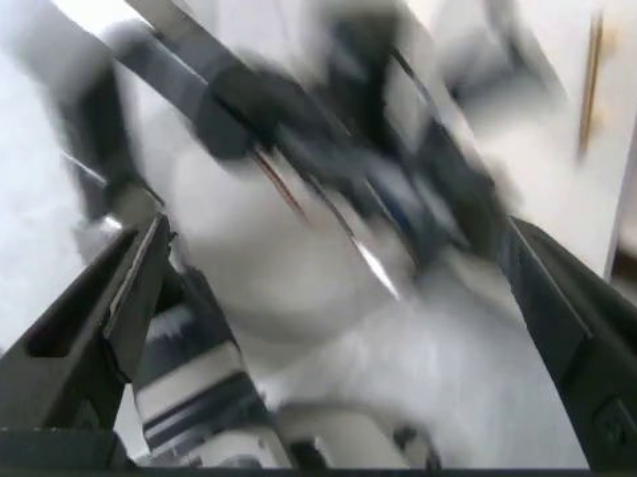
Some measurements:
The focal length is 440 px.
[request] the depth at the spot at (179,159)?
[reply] Around 765 mm.
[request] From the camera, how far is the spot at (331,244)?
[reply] Roughly 996 mm.
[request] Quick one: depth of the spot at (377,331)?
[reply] About 1091 mm from the camera.
